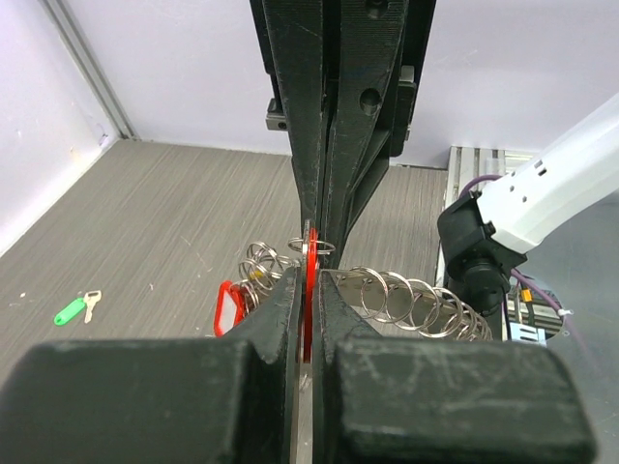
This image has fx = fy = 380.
What is the fingertip distance to the yellow tag located at (x=527, y=297), in millimeters? Tell me briefly. Answer: 435 millimetres.
